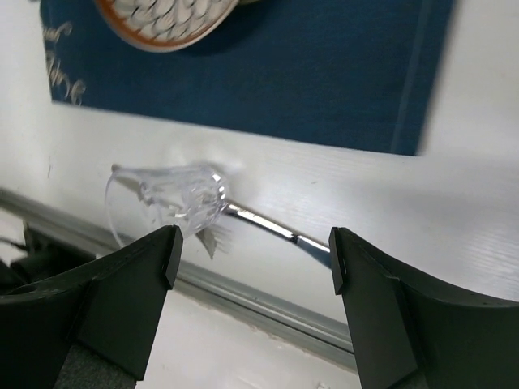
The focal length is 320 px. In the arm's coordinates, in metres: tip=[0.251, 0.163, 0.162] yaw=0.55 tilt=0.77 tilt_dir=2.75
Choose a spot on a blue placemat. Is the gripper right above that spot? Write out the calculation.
Blue placemat: pixel (323, 72)
Spot straight below the gripper: (345, 173)
Error right in the image ≈ -0.022 m
Error up in the image ≈ 0.081 m
Image right, in the arm's axes = (cos(yaw), sin(yaw)) = (cos(0.55), sin(0.55)) = (0.853, 0.523)
Image up, in the arm's axes = (-sin(yaw), cos(yaw)) = (-0.523, 0.853)
Move = error right × image right + error up × image up = -0.022 × (0.853, 0.523) + 0.081 × (-0.523, 0.853) = (-0.061, 0.058) m
Target = tip + move = (0.251, 0.163) + (-0.061, 0.058) = (0.190, 0.221) m
Distance to move = √((-0.061)² + 0.058²) = 0.084 m
Lined up (within 0.02 m)? 0.084 ≥ 0.02, so no
